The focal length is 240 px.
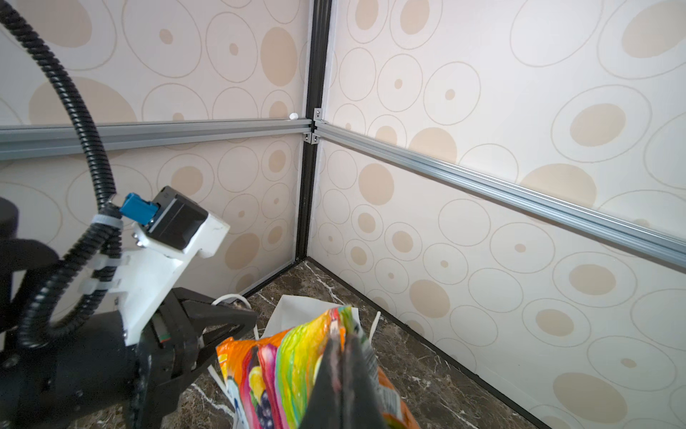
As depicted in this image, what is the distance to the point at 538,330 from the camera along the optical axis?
0.50m

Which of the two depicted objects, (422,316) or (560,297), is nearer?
(560,297)

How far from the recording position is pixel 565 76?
1.215ft

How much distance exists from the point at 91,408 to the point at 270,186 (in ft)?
1.77

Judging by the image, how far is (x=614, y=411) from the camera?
461 millimetres

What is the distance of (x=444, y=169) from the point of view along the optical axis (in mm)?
491

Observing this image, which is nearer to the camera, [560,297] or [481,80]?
[481,80]

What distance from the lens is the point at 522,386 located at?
553 mm

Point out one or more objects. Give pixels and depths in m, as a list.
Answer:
- multicolour orange snack packet (278, 367): 0.103 m

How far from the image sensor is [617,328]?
42.3 cm

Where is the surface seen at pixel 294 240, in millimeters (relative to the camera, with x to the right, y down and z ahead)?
(-168, 92, 842)

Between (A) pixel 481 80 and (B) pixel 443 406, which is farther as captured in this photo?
(B) pixel 443 406

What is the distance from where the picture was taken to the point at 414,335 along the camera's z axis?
0.65 meters

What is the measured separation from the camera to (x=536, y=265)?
0.47 meters

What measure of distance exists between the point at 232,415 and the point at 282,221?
1.467ft

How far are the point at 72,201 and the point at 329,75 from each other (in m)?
0.55

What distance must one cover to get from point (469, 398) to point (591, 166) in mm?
496

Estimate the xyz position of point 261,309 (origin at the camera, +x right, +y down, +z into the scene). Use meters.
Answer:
(-0.217, 0.240, 0.636)
